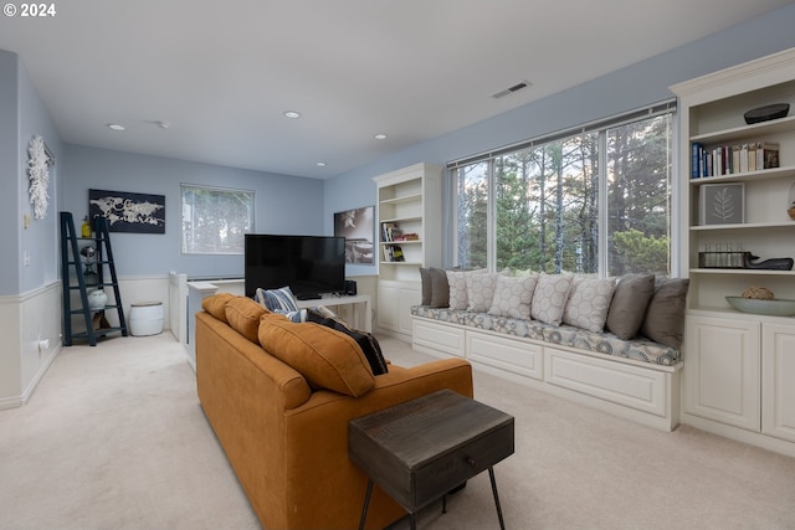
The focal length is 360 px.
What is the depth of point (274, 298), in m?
2.773
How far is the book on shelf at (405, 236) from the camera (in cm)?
475.8
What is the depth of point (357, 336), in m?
1.551
